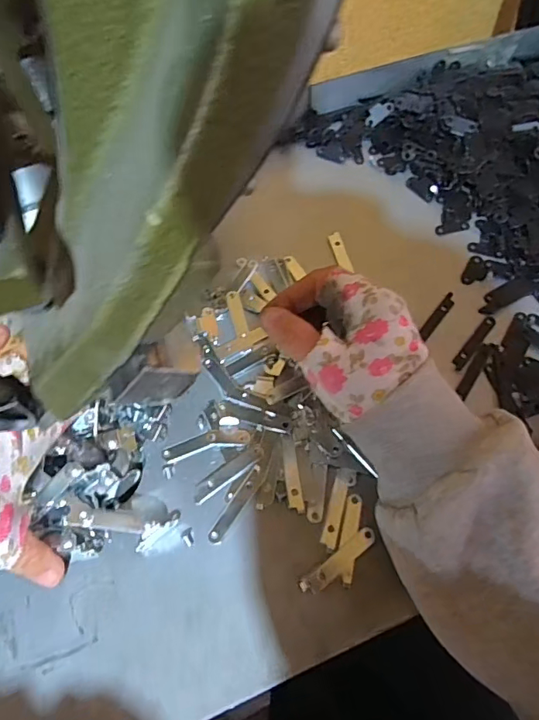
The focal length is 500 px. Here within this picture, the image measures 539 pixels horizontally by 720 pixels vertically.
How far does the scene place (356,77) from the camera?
1.492ft

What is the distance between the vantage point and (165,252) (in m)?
0.113

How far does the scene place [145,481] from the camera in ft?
1.082

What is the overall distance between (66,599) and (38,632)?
2.1cm

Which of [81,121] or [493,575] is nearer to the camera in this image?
[81,121]

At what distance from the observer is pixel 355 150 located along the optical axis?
1.457ft

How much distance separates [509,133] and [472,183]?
0.203 feet

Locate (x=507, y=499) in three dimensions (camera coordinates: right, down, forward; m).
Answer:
(0.113, 0.066, 0.236)

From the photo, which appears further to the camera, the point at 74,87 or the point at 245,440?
the point at 245,440

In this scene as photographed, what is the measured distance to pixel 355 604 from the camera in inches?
11.53

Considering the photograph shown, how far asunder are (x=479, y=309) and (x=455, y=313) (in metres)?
0.020

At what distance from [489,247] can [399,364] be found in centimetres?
19.7

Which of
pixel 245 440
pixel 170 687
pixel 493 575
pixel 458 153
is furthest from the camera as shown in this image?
pixel 458 153

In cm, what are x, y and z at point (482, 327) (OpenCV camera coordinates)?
(15.9, -2.4, 36.7)

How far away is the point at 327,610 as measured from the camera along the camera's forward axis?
292 mm

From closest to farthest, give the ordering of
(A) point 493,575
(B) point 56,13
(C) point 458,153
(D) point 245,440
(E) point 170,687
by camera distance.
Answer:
(B) point 56,13
(A) point 493,575
(E) point 170,687
(D) point 245,440
(C) point 458,153

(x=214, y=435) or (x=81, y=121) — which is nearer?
(x=81, y=121)

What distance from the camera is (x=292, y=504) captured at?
31.6cm

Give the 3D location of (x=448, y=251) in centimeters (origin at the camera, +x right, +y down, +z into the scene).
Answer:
(14.5, -8.8, 39.7)

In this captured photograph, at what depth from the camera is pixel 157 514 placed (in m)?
0.319

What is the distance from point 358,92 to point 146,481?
38.7 centimetres

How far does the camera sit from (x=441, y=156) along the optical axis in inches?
16.68

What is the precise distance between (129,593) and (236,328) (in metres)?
0.186
